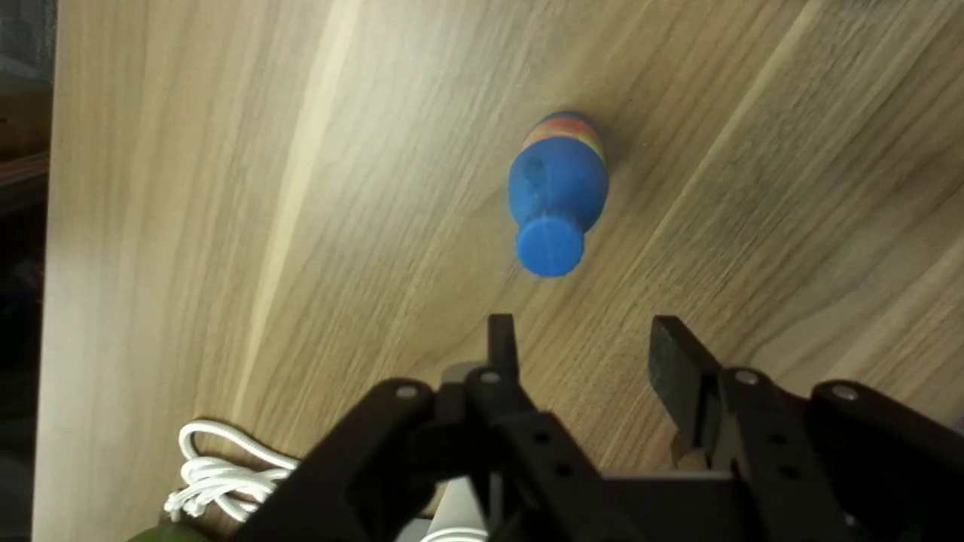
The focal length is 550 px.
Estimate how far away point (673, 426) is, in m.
0.29
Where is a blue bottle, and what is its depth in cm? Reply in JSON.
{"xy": [559, 185], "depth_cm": 15.9}
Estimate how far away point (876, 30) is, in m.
0.20
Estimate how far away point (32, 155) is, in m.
1.45
